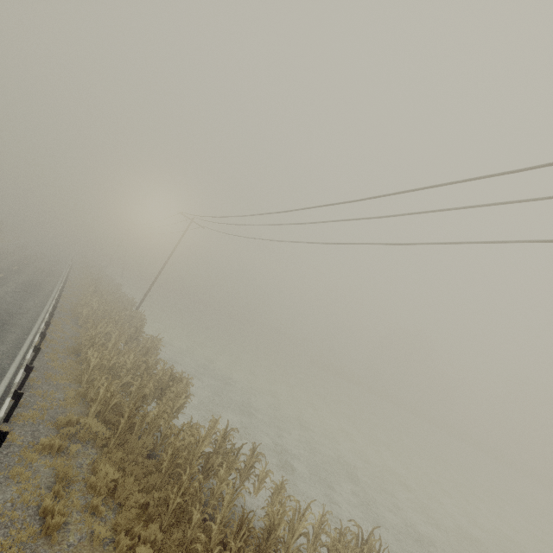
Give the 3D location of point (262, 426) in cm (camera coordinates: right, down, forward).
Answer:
(-91, 952, 1756)

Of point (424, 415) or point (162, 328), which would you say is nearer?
point (162, 328)

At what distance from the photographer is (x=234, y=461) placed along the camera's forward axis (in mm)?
9977

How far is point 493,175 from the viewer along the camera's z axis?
569cm

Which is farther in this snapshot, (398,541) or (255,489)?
(398,541)

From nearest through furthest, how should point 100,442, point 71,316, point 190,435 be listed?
1. point 100,442
2. point 190,435
3. point 71,316

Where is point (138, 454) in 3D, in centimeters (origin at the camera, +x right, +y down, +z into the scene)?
(-465, 602, 933)

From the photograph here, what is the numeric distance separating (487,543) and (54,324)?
1136 inches

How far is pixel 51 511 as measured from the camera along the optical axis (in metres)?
6.28

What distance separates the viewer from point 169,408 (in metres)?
12.0

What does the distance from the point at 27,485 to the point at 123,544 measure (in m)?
2.77

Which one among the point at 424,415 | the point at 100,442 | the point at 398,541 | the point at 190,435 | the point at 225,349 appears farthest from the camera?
the point at 424,415

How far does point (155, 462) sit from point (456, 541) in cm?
1622

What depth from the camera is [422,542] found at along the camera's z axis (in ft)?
42.2

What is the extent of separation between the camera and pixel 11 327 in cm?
1412

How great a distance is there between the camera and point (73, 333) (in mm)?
17562

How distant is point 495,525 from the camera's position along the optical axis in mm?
19156

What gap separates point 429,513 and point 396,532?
536 cm

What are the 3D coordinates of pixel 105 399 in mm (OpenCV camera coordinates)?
(-6553, 4728, 10617)

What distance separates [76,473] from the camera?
282 inches

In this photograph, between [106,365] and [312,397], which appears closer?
[106,365]
